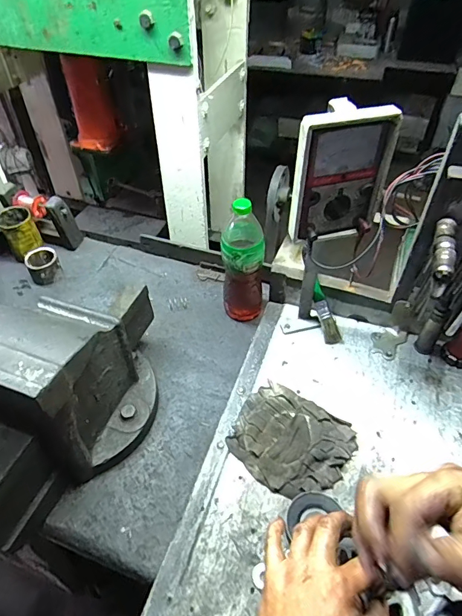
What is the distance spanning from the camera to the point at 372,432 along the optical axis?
662mm

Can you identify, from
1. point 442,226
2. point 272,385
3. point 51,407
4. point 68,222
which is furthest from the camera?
point 68,222

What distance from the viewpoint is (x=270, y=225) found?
98.6cm

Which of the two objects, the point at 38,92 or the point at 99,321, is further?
the point at 38,92

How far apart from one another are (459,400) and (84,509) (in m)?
0.607

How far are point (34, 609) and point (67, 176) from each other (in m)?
1.368

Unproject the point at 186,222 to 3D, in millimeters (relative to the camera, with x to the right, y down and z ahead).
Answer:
(-113, -217, 1049)

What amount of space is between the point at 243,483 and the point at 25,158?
225.8 cm

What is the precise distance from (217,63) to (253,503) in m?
0.974

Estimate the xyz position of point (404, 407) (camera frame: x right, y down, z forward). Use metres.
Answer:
(0.281, 0.161, 0.692)

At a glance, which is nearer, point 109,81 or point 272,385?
point 272,385

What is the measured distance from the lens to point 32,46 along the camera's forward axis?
0.844m

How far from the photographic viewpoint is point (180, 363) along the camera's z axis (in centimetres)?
79.4

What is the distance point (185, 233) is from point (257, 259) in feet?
1.259

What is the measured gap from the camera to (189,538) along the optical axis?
571mm

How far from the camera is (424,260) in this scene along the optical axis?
66.0 cm

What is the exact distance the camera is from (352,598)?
0.366m

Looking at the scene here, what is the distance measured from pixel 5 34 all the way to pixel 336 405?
0.992 metres

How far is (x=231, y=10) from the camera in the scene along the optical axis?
91.7cm

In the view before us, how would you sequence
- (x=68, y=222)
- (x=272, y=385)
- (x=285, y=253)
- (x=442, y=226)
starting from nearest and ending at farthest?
(x=442, y=226)
(x=272, y=385)
(x=68, y=222)
(x=285, y=253)

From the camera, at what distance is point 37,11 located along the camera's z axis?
0.784 m

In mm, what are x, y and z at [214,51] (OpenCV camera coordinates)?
(-40, -629, 995)

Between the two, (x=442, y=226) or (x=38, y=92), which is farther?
(x=38, y=92)
